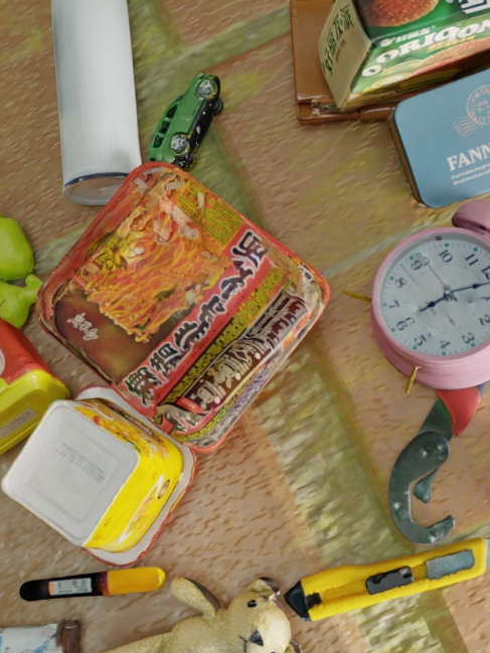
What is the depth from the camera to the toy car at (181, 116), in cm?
75.7
